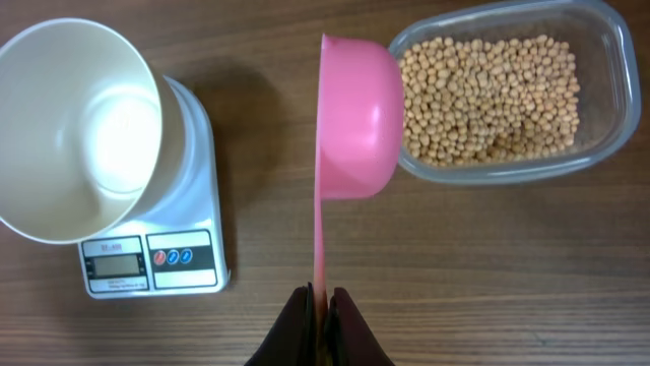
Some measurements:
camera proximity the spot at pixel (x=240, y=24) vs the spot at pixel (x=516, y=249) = the spot at pixel (x=516, y=249)
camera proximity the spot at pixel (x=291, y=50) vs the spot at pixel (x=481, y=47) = the spot at pixel (x=481, y=47)
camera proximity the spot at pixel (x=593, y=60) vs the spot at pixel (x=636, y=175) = the spot at pixel (x=593, y=60)
